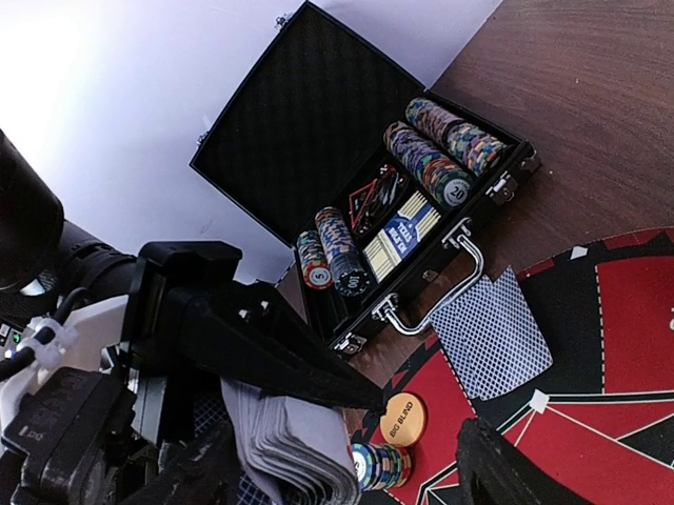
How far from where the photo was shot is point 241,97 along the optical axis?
1.513ft

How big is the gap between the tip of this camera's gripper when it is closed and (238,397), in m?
0.044

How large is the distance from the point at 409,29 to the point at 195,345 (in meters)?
0.520

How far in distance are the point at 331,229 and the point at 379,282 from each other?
11.2 centimetres

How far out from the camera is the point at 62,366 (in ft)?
0.250

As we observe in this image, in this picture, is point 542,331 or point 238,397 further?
point 542,331

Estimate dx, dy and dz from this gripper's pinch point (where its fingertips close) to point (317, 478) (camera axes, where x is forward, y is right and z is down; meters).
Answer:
(0.001, -0.009, 0.014)

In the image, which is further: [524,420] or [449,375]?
[449,375]

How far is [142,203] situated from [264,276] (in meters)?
0.268

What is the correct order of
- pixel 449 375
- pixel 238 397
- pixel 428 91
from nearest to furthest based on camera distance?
pixel 238 397, pixel 449 375, pixel 428 91

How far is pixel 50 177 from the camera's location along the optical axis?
46.7 cm

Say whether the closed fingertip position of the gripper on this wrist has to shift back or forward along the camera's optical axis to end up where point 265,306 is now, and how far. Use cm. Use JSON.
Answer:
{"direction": "forward", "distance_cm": 5.7}

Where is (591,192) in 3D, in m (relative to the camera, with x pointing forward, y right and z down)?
(0.227, 0.192, -0.044)

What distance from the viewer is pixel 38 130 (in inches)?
16.42

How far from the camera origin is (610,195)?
21.3 cm

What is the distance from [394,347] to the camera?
0.329 meters

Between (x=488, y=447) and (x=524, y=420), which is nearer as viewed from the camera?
(x=488, y=447)

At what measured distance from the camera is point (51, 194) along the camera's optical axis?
0.413ft

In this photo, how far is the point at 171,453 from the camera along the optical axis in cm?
11.4

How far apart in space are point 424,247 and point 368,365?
0.132 meters

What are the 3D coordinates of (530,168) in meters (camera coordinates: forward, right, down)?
(0.276, 0.163, -0.070)

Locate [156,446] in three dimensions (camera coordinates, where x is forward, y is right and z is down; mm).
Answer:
(114, -74, 78)

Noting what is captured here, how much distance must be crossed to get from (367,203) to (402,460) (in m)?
0.369

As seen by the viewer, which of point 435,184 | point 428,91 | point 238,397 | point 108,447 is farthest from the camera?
point 428,91

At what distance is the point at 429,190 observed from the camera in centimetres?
34.0

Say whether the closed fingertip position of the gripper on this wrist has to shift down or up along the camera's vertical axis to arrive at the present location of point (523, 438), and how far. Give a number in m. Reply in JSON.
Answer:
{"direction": "down", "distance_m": 0.070}

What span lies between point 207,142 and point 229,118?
0.048 m
